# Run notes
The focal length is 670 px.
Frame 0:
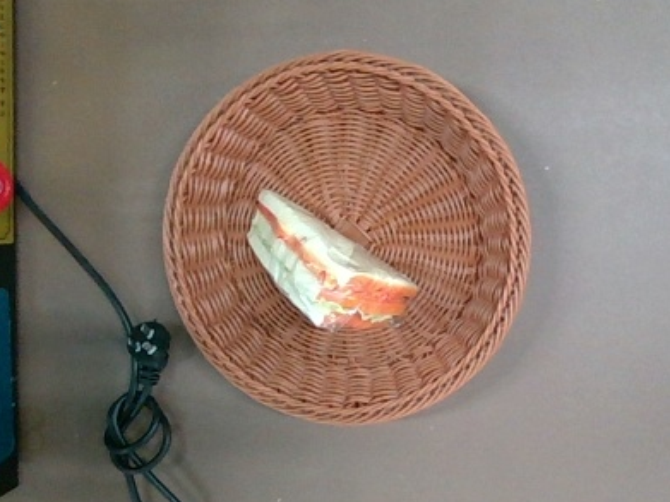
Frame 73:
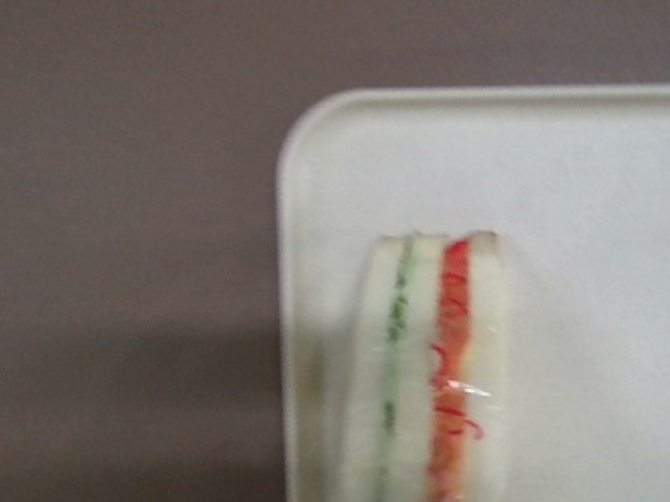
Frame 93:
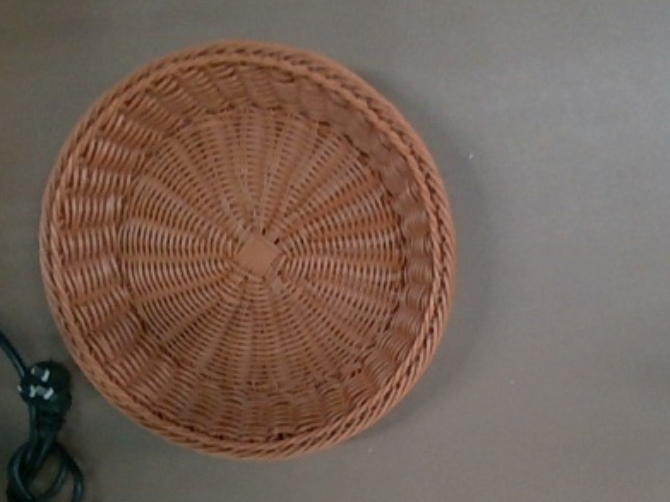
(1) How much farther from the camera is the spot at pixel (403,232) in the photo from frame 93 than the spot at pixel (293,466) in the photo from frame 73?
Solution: 0.225 meters.
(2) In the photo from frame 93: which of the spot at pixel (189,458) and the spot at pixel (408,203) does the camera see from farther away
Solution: The spot at pixel (189,458).
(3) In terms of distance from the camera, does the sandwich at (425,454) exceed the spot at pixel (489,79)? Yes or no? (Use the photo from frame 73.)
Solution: No.
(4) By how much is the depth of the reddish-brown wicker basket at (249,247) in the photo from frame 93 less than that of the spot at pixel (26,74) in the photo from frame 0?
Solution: 0.110 meters.
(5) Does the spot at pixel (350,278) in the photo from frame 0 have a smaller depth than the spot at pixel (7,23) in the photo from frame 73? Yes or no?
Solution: No.
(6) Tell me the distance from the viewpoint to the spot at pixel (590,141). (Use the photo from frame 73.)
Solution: 0.249 meters.
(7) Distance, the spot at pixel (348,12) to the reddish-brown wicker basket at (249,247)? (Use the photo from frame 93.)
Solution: 0.189 meters.
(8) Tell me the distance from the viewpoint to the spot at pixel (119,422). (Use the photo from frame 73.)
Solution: 0.290 meters.
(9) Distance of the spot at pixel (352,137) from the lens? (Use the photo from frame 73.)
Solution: 0.266 meters.
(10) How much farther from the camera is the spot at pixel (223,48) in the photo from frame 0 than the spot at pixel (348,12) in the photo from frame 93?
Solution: 0.090 meters.
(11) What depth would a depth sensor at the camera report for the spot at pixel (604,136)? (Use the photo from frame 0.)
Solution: 0.540 meters.
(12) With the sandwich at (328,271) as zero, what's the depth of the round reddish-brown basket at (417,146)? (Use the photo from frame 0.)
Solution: 0.084 meters.
